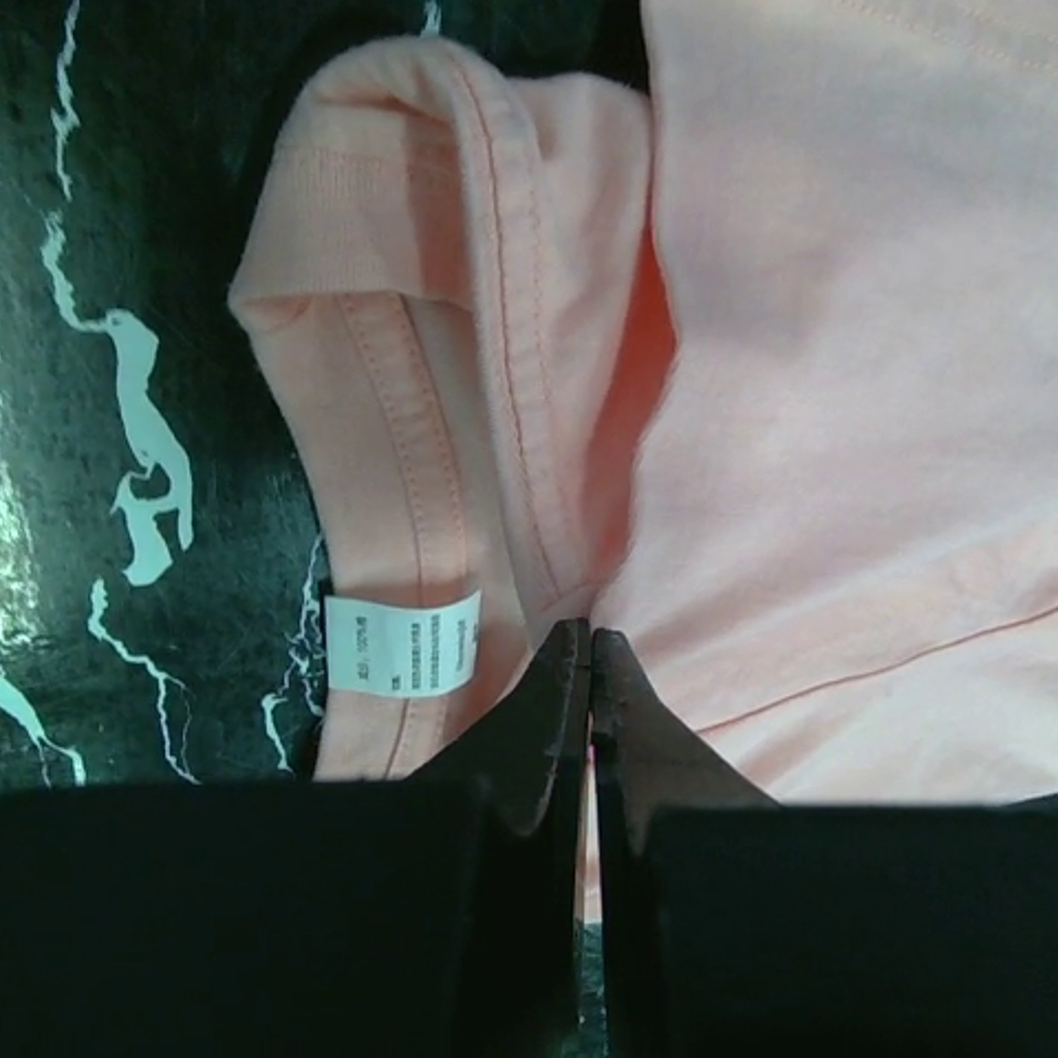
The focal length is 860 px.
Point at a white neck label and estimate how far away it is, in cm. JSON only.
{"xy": [402, 646], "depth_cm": 18.3}
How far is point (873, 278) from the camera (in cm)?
18.0
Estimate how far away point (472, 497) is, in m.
0.176
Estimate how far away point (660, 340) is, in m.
0.161
